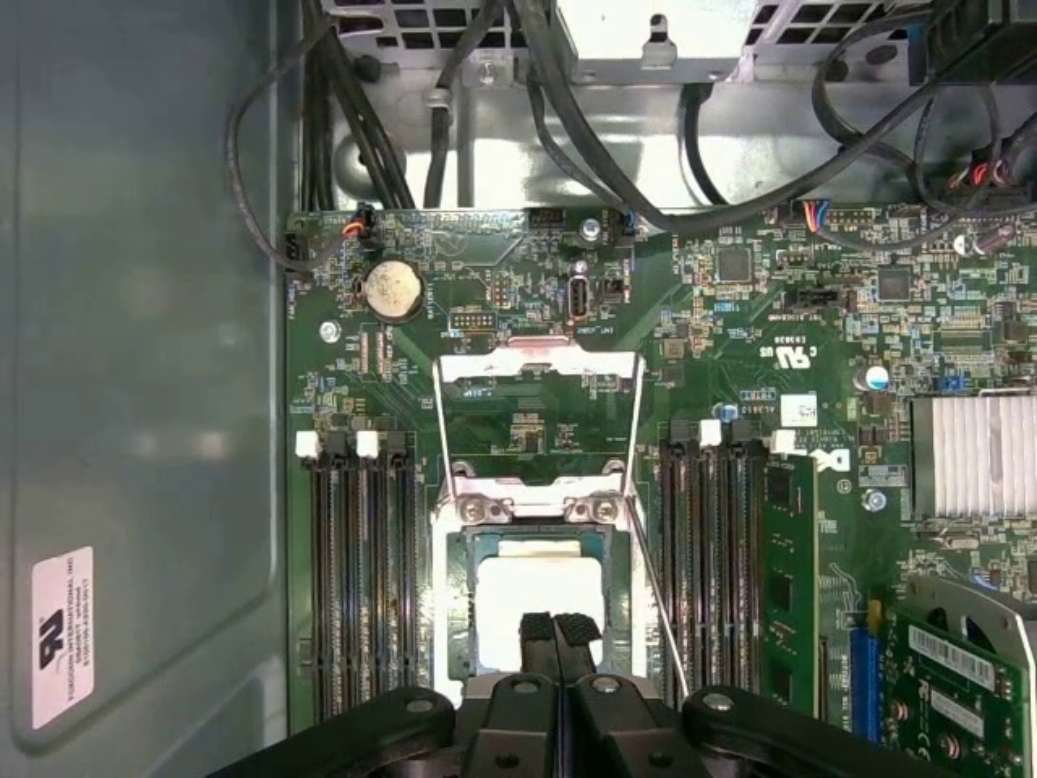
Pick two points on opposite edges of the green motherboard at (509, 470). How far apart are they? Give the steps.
True span ~ 22.5 cm
Edges: (286, 467), (913, 476)
Apparent span = sqrt((913 - 286)**2 + (476 - 467)**2) = 627 px
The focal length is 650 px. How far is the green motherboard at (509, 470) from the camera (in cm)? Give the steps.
Depth = focal length * true span / apparent span = 650 * 22.5 / 627 = 23.3 cm
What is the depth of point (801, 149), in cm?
24.6
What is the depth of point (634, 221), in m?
0.232
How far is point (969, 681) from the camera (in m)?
0.175
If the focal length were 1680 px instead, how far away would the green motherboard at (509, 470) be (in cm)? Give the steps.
Depth = focal length * true span / apparent span = 1680 * 22.5 / 627 = 60.3 cm
